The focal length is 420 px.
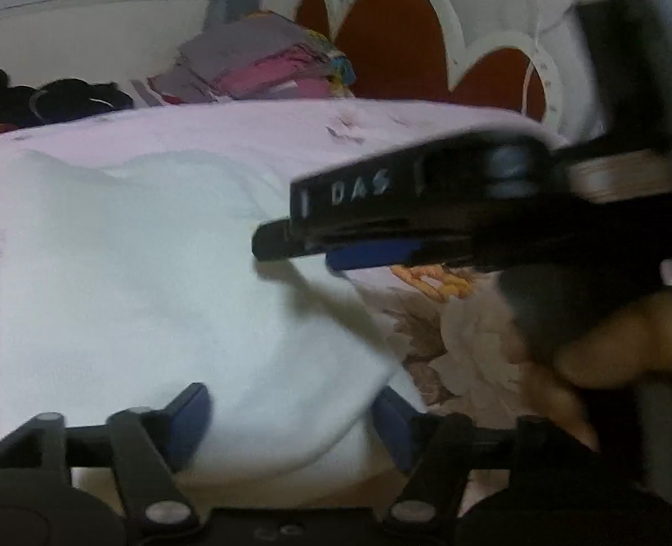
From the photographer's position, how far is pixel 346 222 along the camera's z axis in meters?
0.124

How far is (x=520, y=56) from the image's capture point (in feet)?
3.221

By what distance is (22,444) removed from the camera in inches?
2.70

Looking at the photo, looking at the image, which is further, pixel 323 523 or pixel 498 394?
pixel 498 394

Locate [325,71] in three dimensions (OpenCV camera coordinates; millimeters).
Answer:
(-24, -716, 1358)

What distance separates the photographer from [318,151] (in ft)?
1.455

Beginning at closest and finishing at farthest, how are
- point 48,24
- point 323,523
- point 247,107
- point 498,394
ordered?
point 323,523
point 498,394
point 247,107
point 48,24

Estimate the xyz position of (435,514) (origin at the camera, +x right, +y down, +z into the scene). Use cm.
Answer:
(1.7, 4.0, 5.9)

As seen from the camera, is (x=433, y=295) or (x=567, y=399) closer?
(x=567, y=399)

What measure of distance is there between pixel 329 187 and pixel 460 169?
0.044 meters

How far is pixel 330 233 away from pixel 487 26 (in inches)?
52.73

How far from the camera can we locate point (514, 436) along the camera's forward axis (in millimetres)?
91

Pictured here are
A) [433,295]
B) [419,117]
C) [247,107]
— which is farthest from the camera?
[419,117]

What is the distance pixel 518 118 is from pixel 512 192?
971 millimetres

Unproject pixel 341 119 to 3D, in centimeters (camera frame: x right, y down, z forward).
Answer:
(1.0, -20.9, 54.1)

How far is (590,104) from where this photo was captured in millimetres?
917

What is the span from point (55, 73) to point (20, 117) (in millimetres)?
704

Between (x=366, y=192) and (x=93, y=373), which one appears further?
(x=93, y=373)

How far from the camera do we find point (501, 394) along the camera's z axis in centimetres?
22.7

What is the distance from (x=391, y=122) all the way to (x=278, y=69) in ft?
2.883

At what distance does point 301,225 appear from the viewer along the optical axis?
0.136 m

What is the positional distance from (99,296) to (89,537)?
137 millimetres

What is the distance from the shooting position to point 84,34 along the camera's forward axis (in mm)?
1313
